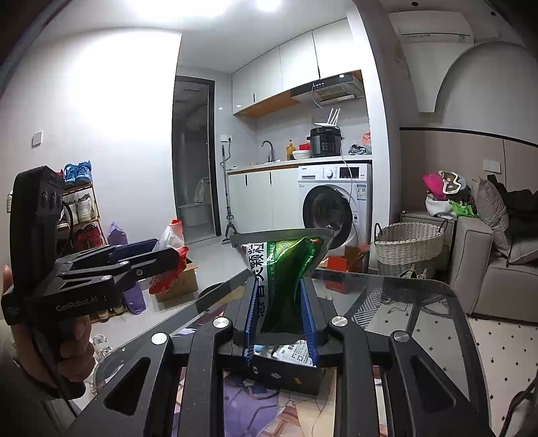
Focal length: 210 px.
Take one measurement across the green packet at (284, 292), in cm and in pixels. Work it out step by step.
Actual span: about 6.3 cm
Endpoints: (281, 230), (287, 333)
Apparent span = sqrt((287 - 281)^2 + (333 - 230)^2) = 103 px
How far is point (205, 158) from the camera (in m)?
2.305
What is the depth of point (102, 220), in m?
1.062
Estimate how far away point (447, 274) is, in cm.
107.5
